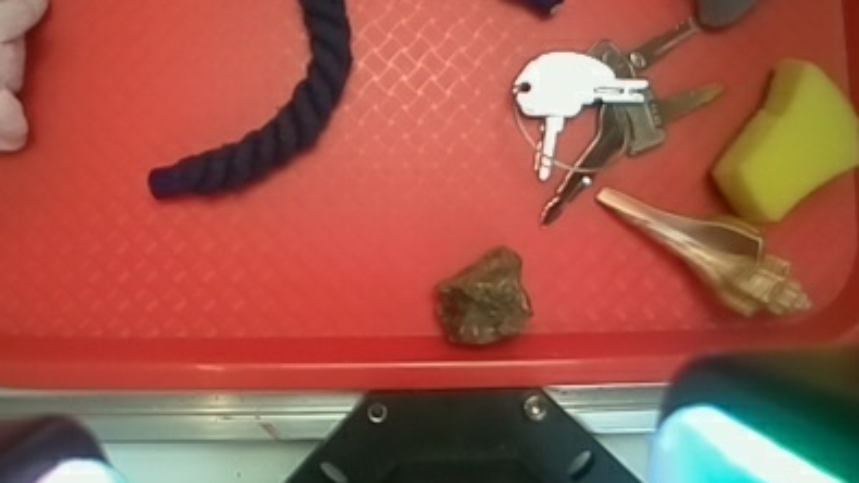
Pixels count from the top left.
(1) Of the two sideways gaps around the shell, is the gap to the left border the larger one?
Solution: yes
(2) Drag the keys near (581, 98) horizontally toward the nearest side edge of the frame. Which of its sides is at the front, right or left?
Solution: right
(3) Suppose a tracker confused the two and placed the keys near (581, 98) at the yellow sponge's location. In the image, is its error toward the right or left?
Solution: right
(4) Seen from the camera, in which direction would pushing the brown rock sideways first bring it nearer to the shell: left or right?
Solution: right
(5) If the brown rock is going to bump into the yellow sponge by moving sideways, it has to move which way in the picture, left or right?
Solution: right
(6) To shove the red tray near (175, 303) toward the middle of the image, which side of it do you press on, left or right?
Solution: left
